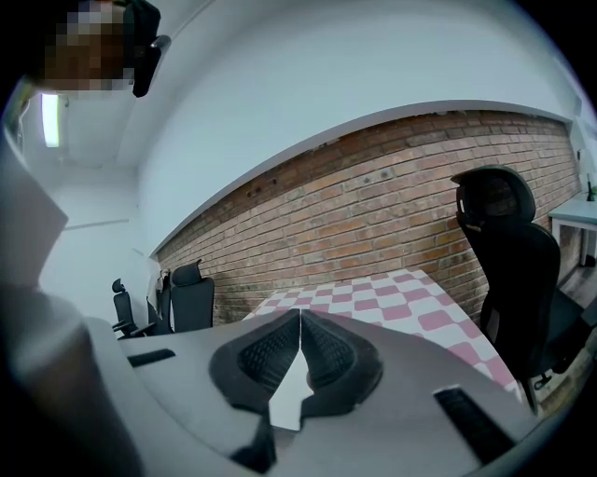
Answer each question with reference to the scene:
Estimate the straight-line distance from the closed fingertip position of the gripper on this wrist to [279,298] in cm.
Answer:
67.8

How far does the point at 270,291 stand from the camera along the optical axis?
2.877 ft

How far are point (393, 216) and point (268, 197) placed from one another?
651 mm

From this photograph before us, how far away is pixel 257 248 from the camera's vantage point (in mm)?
859

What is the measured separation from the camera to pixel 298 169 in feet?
2.26

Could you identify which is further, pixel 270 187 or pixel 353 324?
pixel 270 187

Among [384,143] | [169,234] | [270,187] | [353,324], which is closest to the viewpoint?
[353,324]

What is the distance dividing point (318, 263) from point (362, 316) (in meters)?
0.37

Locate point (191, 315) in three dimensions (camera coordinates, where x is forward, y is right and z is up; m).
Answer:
(0.756, -0.736, -0.525)

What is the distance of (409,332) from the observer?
257 mm

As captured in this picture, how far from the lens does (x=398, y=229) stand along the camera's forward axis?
561 millimetres

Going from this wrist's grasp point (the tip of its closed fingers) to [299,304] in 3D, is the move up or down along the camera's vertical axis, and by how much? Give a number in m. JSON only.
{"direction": "down", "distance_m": 0.240}

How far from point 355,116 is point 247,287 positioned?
114.6 centimetres

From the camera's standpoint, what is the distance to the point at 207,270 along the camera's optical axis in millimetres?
1125

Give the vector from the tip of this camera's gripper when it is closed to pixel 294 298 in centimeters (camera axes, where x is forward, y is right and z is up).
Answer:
(56.2, -1.8, -24.4)

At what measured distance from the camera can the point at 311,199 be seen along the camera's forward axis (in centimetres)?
69.2

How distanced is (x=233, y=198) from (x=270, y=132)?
0.49 metres

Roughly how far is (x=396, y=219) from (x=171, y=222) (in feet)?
5.65

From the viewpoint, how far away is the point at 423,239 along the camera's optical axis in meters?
0.52

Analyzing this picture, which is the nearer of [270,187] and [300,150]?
[300,150]

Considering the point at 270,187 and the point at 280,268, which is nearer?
the point at 270,187

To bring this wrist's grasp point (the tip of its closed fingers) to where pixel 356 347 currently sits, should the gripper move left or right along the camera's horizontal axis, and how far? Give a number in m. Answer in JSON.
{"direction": "right", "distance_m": 0.034}

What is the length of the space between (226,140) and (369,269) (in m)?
1.06

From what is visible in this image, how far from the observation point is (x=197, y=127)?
76.4cm

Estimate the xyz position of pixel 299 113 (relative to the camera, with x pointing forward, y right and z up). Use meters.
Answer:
(0.509, 0.002, 0.563)

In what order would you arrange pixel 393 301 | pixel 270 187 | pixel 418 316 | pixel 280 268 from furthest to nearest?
pixel 280 268
pixel 270 187
pixel 393 301
pixel 418 316

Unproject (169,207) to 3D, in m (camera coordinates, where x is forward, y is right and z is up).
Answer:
(1.041, -1.231, 0.299)
